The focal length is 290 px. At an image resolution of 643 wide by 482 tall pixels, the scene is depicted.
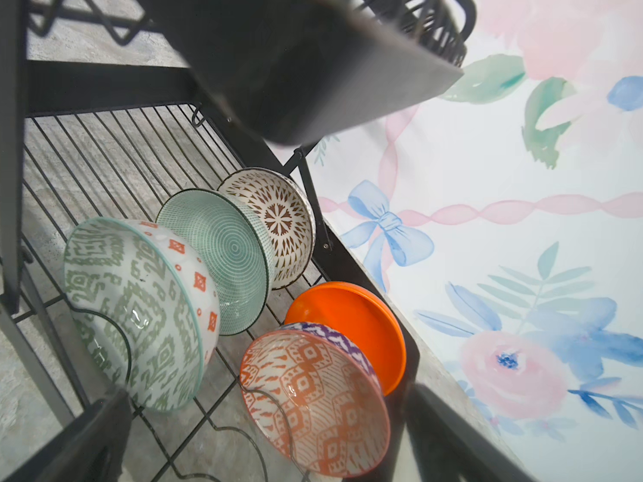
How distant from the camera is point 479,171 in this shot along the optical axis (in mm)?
398

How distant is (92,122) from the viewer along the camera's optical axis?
0.878 ft

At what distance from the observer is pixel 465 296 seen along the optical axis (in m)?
0.465

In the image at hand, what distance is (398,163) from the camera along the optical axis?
42.6 cm

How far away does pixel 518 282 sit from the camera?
1.420 ft

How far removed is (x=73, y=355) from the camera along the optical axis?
7.02 inches

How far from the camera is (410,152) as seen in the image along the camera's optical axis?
1.364ft

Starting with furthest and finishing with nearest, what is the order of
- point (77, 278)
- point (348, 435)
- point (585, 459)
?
point (585, 459), point (348, 435), point (77, 278)

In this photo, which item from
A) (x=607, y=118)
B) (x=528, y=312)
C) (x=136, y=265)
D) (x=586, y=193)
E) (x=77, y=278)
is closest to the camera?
(x=77, y=278)

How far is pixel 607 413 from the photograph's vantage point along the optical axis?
457 mm

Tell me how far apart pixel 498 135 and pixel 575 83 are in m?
0.070

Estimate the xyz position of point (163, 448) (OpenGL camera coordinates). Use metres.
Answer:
(-0.113, -0.138, -0.191)

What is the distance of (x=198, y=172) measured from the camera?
338 millimetres

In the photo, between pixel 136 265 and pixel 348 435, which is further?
pixel 348 435

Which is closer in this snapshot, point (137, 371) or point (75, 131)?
point (137, 371)

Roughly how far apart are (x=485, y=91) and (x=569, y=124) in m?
0.085

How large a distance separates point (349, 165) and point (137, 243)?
1.087 ft

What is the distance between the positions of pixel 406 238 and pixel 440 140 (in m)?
0.136

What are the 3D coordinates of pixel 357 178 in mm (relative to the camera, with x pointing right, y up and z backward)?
(49, 89, -455)

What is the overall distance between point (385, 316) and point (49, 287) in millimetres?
270

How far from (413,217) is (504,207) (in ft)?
0.339

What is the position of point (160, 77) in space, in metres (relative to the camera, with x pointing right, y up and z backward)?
(-0.177, 0.169, -0.289)

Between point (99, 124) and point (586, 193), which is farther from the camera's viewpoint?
point (586, 193)
